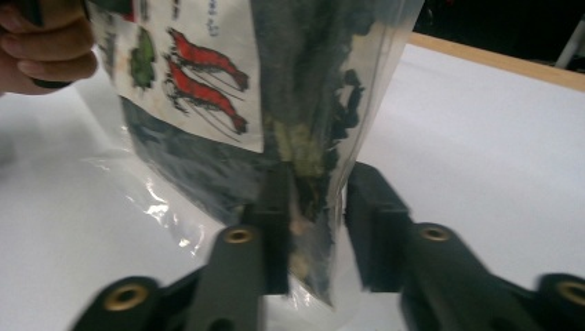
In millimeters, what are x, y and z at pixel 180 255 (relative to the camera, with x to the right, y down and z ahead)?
(-70, 56, 186)

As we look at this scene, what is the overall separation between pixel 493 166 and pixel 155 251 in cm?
25.1

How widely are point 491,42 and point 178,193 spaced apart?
5.805 ft

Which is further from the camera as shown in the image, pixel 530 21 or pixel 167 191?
pixel 530 21

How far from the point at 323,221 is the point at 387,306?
8.2 centimetres

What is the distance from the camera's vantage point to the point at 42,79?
21.0 cm

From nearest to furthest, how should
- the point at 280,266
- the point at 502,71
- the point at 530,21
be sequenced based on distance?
the point at 280,266 → the point at 502,71 → the point at 530,21

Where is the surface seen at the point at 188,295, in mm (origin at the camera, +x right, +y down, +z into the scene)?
(-22, 28, 63)

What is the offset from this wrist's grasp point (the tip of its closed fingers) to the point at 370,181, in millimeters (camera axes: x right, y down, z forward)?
(15, -2, -23)

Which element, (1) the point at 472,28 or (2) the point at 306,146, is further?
(1) the point at 472,28

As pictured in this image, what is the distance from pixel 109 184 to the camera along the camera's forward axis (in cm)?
23.7

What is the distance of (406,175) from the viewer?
22.6 cm

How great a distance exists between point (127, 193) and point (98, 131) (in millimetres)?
107

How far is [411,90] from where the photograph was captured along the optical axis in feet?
1.044

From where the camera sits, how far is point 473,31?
1508mm

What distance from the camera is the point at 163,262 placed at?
18.3 centimetres

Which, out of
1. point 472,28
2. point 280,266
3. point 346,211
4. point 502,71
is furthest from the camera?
point 472,28

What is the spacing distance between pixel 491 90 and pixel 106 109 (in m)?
0.409

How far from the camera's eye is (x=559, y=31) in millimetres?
1355

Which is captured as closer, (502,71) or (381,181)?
(381,181)

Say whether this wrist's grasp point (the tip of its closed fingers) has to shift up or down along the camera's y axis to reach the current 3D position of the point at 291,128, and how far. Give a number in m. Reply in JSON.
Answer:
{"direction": "up", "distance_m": 0.019}

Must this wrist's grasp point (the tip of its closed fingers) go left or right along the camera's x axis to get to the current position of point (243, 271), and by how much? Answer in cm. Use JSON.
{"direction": "left", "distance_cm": 1.8}

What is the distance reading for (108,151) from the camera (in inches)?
10.61

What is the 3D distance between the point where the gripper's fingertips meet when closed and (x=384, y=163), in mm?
141

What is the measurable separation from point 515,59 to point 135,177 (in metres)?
0.481

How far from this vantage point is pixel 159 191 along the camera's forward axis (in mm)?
229

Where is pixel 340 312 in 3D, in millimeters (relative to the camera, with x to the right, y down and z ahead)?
(25, 77, 156)
